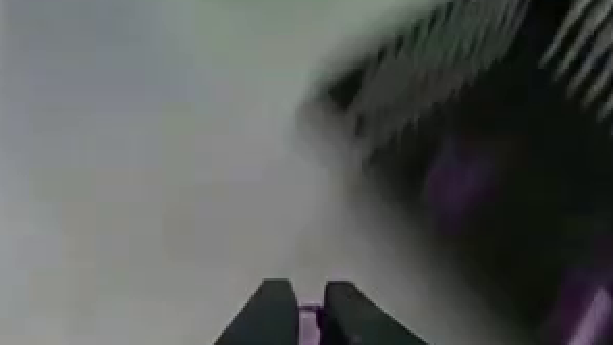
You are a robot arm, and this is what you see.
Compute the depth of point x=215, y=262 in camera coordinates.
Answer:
0.229 metres
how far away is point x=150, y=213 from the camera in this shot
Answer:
0.235 metres
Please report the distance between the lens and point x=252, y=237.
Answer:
0.232 metres
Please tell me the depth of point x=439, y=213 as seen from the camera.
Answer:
0.233 metres
